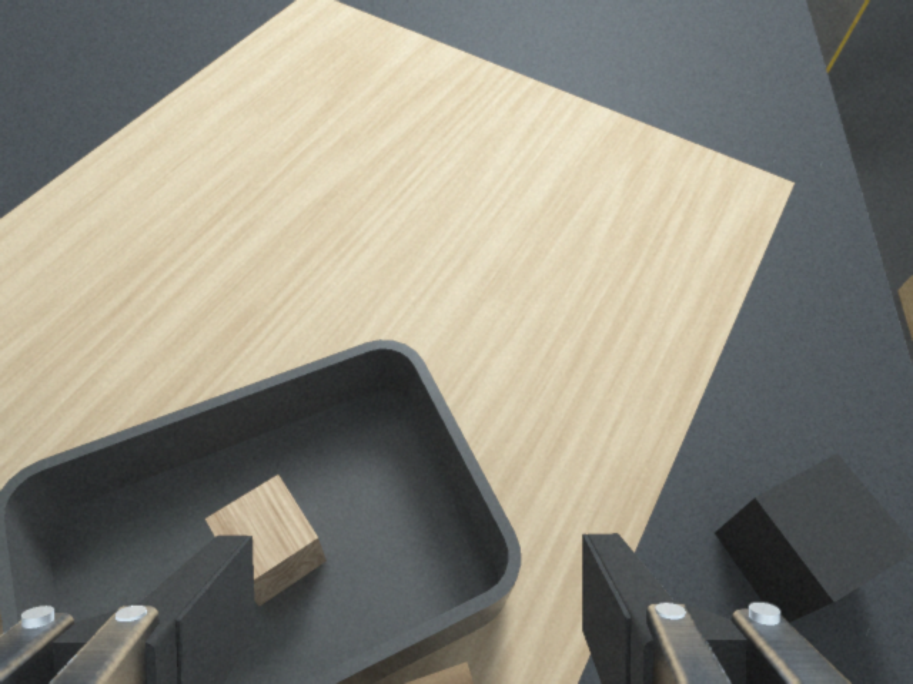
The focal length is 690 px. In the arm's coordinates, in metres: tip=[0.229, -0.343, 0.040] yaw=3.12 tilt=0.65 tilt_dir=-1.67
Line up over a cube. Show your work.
Cube: pixel (273, 536)
Spot straight below the gripper: (415, 662)
Gap right in the picture: about -0.052 m
Gap up in the picture: about 0.036 m
Picture right, in the arm's axes = (cos(yaw), sin(yaw)) = (cos(3.12), sin(3.12)) = (-1.000, 0.022)
Picture up, in the arm's axes = (-sin(yaw), cos(yaw)) = (-0.022, -1.000)
Move = gap right * picture right + gap up * picture up = -0.052 * (-1.000, 0.022) + 0.036 * (-0.022, -1.000) = (0.051, -0.037) m
New position = tip + move = (0.229, -0.343) + (0.051, -0.037) = (0.280, -0.380) m
Distance to move = sqrt(0.051^2 + (-0.037)^2) = 0.063 m
Lined up before the move (within 0.02 m)? 0.063 >= 0.02, so no
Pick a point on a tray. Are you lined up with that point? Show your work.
Tray: pixel (344, 475)
Spot straight below the gripper: (415, 662)
Gap right in the picture: about -0.033 m
Gap up in the picture: about 0.070 m
Picture right, in the arm's axes = (cos(yaw), sin(yaw)) = (cos(3.12), sin(3.12)) = (-1.000, 0.022)
Picture up, in the arm's axes = (-sin(yaw), cos(yaw)) = (-0.022, -1.000)
Move = gap right * picture right + gap up * picture up = -0.033 * (-1.000, 0.022) + 0.070 * (-0.022, -1.000) = (0.031, -0.071) m
New position = tip + move = (0.229, -0.343) + (0.031, -0.071) = (0.260, -0.414) m
Distance to move = sqrt(0.031^2 + (-0.071)^2) = 0.077 m
Lined up (within 0.02 m)? 0.077 >= 0.02, so no
